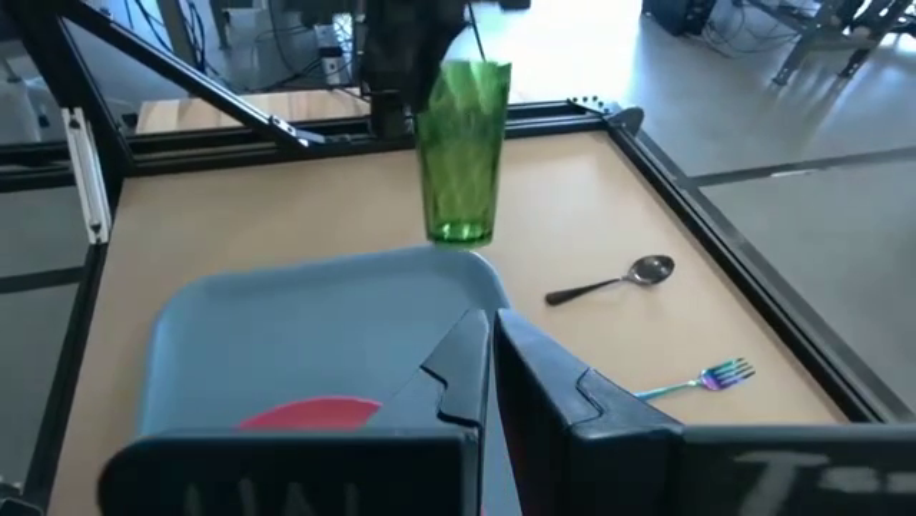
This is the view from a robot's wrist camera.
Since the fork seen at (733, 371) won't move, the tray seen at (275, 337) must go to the right in the image to meet it.
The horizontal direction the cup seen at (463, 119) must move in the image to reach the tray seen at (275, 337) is left.
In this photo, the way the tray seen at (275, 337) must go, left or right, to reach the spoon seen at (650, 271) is right.
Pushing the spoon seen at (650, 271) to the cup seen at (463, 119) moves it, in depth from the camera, closer
